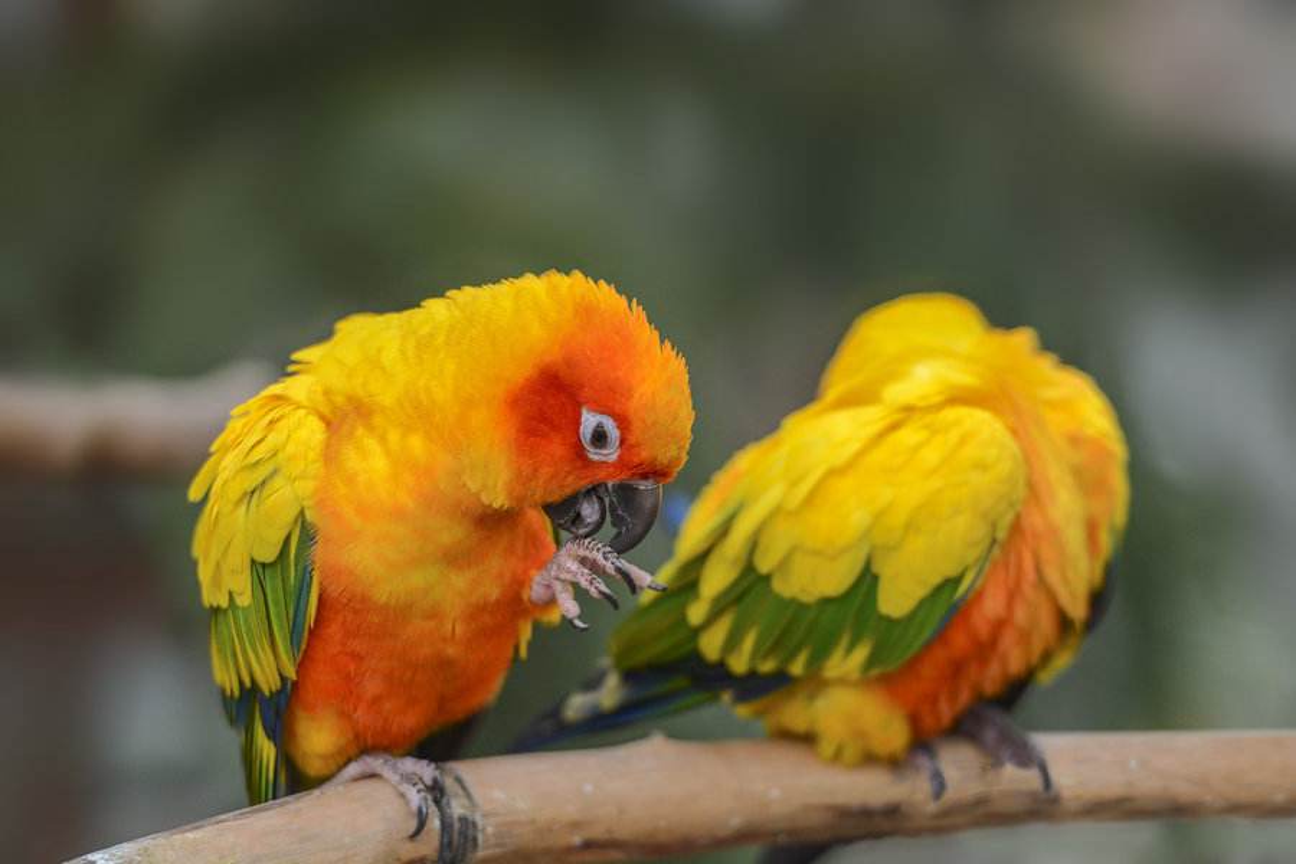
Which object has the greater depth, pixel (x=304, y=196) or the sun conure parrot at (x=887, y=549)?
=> I think pixel (x=304, y=196).
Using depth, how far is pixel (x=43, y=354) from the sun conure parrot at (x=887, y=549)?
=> Estimated: 0.324 meters.
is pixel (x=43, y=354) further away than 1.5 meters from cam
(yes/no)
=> No.
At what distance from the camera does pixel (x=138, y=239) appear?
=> 0.752 meters or so.
